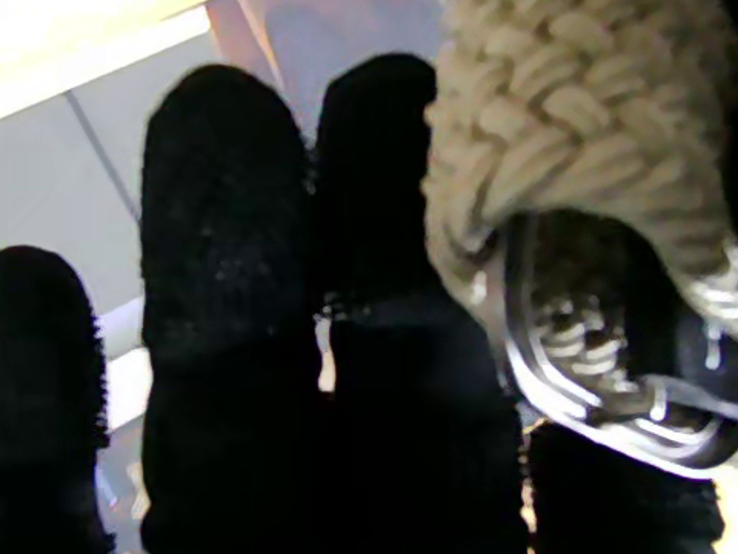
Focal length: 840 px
Estimate the distance from the camera to the spot at (219, 276).
=> 9.0 centimetres.
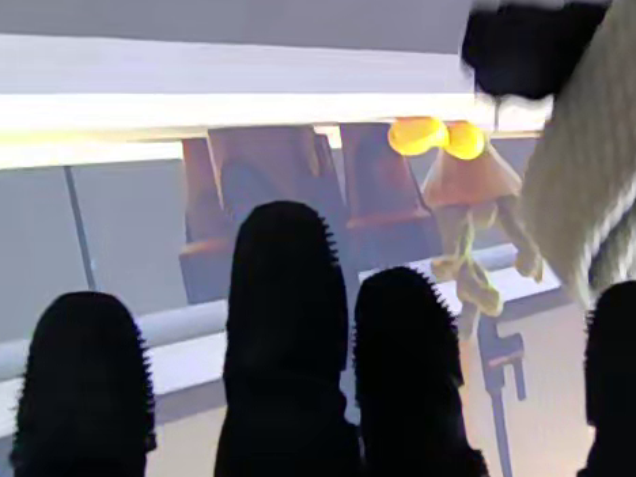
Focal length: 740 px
Estimate the distance from the camera to the spot at (30, 180).
=> 41.3 centimetres.
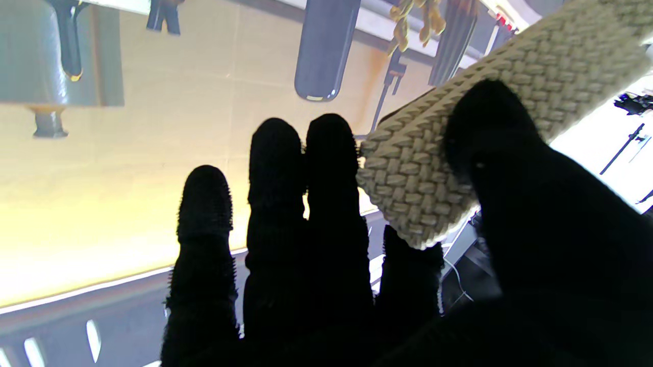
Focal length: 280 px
Estimate the distance from the camera to the spot at (438, 185).
=> 8.9 centimetres.
